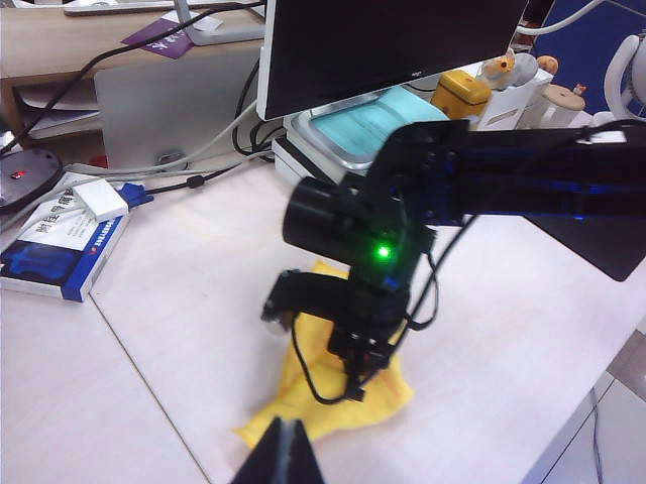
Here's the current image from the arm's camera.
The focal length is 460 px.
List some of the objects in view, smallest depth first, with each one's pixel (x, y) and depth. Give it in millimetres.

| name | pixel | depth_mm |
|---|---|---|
| black computer monitor | [313, 54] | 488 |
| blue white box | [59, 255] | 510 |
| black round device | [25, 175] | 557 |
| white power adapter | [99, 196] | 567 |
| purple card | [175, 45] | 664 |
| yellow container | [459, 95] | 806 |
| small animal figurine | [497, 73] | 837 |
| small animal figurine | [548, 64] | 1038 |

